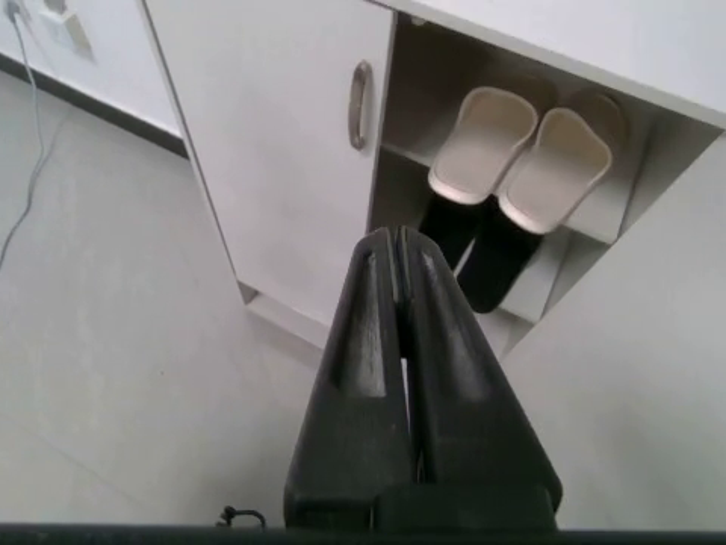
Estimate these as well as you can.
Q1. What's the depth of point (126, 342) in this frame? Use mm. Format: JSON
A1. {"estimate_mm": 1144}

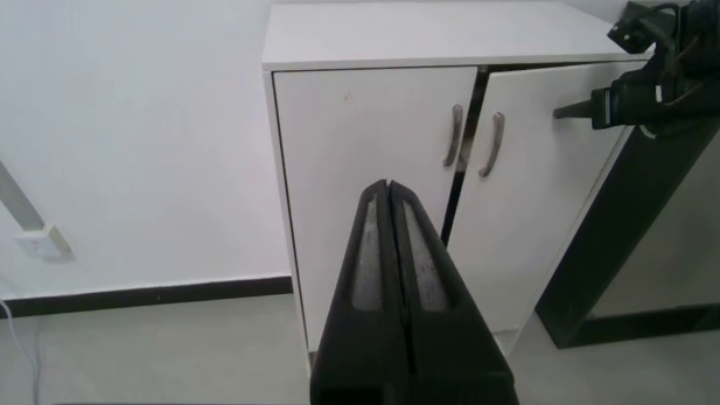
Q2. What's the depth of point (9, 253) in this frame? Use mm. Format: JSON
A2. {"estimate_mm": 940}

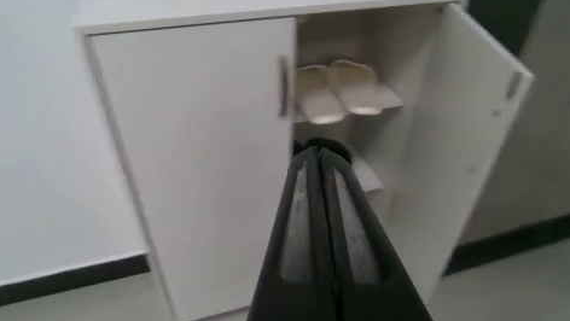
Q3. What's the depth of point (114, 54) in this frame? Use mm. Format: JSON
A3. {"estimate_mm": 470}

